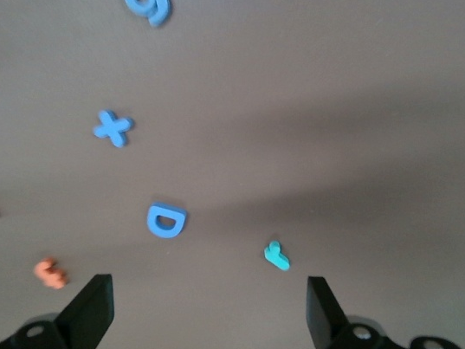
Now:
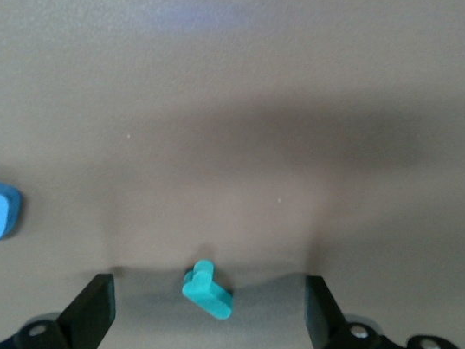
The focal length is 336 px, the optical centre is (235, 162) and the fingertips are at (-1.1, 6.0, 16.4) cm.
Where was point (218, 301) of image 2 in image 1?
[283, 261]
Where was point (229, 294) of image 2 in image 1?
[288, 257]
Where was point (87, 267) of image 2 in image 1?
[218, 245]
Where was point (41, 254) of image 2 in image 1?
[195, 240]
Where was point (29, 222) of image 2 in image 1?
[191, 224]
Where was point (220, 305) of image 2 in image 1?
[284, 263]
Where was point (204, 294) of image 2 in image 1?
[276, 258]
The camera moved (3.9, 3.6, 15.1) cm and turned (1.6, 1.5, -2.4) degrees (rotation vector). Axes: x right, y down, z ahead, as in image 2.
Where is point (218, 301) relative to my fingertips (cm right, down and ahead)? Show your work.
In image 1: (283, 261)
Lens distortion: small
Corrected for the turn = (283, 261) rotated by (-1.6, -1.5, 2.4) degrees = (270, 273)
Shift in x = 270 - 218 = 52 px
Pixels from centre = 270 - 235 = 35 px
Depth = (focal length * move right - pixels from centre * move ahead) / shift = (336 * 3.9 - 35 * 15.1) / 52 = (1310.4 - 528.5) / 52 = 781.9 / 52 = 15.0 cm
Right of the camera = (x - centre x) * depth / focal length = (218 - 235) * 15.0 / 336 = -0.8 cm
Down from the camera = (y - centre y) * depth / focal length = (301 - 162) * 15.0 / 336 = 6.2 cm
Offset = (right, down, depth) - fingertips = (-0.8, 6.2, 15.0) - (-1.1, 6.0, 16.4) = (0.3, 0.2, -1.4) cm
Between the fingers? yes
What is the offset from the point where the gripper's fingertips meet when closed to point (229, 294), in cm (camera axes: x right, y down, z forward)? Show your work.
In image 1: (288, 257)
Lens distortion: small
Corrected for the turn = (288, 257) rotated by (-1.6, -1.5, 2.4) degrees = (275, 269)
Shift in x = 275 - 229 = 46 px
Pixels from centre = 275 - 235 = 40 px
Depth = (focal length * move right - pixels from centre * move ahead) / shift = (336 * 3.9 - 40 * 15.1) / 46 = (1310.4 - 604) / 46 = 706.4 / 46 = 15.4 cm
Right of the camera = (x - centre x) * depth / focal length = (229 - 235) * 15.4 / 336 = -0.3 cm
Down from the camera = (y - centre y) * depth / focal length = (294 - 162) * 15.4 / 336 = 6.0 cm
Offset = (right, down, depth) - fingertips = (-0.3, 6.0, 15.4) - (-1.1, 6.0, 16.4) = (0.8, 0.0, -1.0) cm
Between the fingers? yes
